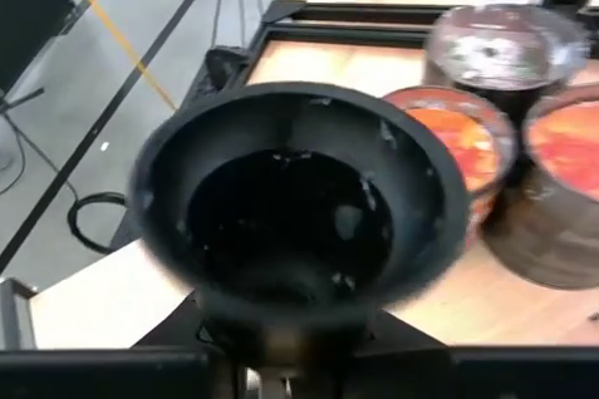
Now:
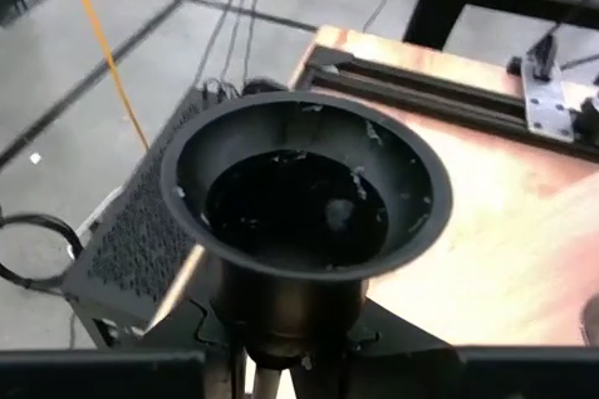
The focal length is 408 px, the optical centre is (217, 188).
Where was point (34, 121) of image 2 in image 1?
[100, 113]
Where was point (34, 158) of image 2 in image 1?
[103, 146]
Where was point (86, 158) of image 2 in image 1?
hidden
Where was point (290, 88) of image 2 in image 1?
[247, 51]
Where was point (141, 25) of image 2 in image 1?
[181, 1]
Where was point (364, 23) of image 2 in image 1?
out of view
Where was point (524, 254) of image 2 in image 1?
hidden
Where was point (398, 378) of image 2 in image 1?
on the gripper
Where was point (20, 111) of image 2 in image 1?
[88, 106]
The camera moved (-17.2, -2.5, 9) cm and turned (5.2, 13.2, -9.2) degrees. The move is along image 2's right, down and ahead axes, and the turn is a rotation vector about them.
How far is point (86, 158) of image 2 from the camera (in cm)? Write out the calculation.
In image 1: hidden, so can't triangulate
Depth: about 166.2 cm
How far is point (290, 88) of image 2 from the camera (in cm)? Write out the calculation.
In image 1: (247, 51)
Lens distortion: small
With the camera's turn undone = (247, 51) rotated by (-5.2, -13.2, 9.2) degrees = (171, 90)
Disparity in x = 171 - 290 = -119 px
Pixels from centre = 171 - 217 = -46 px
Depth = (focal length * move right - pixels from centre * move ahead) / disparity = (408 * (-17.2) - (-46) * 9) / (-119) = (-7017.6 - (-414)) / (-119) = -6603.6 / (-119) = 55.5 cm
